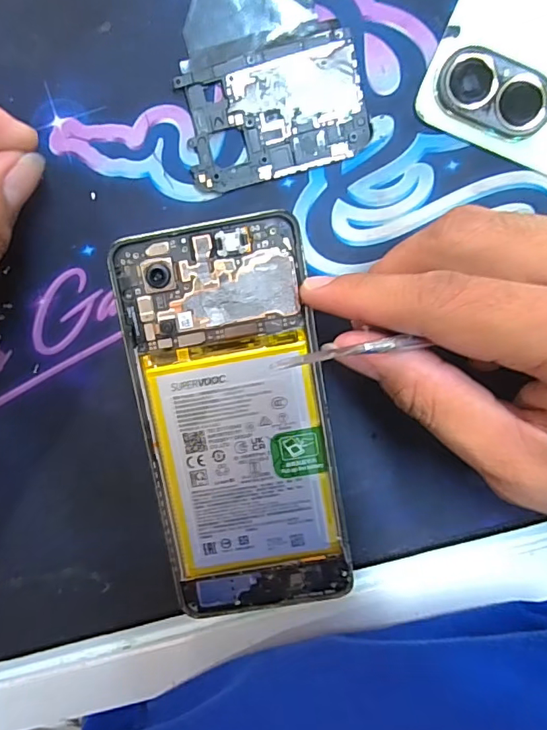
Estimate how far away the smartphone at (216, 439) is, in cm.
19.7
